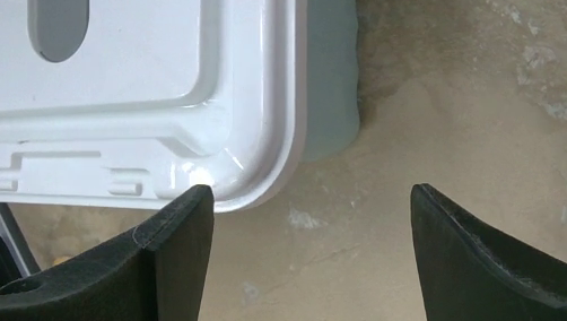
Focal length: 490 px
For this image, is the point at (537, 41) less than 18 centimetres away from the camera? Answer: no
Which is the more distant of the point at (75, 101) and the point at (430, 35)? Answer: the point at (430, 35)
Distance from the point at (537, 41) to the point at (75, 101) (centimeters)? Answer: 23.7 centimetres
